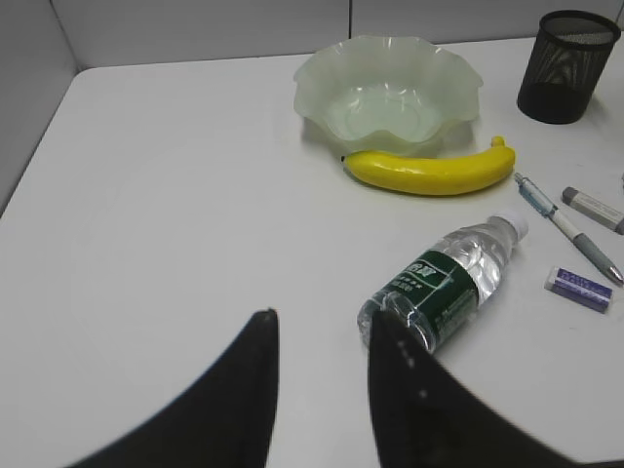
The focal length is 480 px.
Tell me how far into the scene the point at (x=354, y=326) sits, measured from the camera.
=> 39.0 cm
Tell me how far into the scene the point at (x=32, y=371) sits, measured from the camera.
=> 37.4 cm
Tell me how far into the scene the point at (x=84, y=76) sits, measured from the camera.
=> 67.6 cm
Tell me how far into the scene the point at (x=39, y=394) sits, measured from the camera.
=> 36.1 cm
